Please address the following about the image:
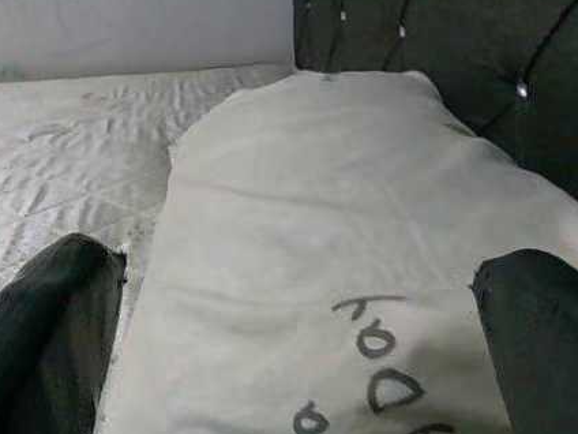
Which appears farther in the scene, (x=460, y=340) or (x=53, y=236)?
(x=53, y=236)

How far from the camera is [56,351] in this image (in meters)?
0.068

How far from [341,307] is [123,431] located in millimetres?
127

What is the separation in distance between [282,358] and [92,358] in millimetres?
160

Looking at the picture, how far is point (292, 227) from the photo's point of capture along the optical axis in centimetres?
31.2

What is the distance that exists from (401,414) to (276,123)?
0.282 metres

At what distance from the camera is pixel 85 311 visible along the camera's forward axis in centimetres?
8.0

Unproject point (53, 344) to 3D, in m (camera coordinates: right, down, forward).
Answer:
(-0.030, 0.016, 0.068)

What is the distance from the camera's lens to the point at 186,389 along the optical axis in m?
0.244

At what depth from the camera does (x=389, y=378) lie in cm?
21.4

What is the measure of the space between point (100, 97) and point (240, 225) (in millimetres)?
894

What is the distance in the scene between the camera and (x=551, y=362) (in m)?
0.081

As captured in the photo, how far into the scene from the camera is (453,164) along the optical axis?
1.143 ft

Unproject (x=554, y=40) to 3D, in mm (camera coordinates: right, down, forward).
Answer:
(203, -135, 448)

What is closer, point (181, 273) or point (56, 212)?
point (181, 273)

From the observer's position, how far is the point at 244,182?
1.209 ft

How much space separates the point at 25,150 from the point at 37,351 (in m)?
0.872

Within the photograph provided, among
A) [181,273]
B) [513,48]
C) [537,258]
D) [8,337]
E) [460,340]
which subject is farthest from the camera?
[513,48]

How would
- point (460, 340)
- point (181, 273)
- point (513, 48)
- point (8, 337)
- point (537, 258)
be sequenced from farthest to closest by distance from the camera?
point (513, 48)
point (181, 273)
point (460, 340)
point (537, 258)
point (8, 337)

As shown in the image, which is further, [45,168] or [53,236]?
[45,168]

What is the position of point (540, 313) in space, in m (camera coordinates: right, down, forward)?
(0.037, 0.014, 0.084)

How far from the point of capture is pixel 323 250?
0.937ft

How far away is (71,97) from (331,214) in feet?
3.147
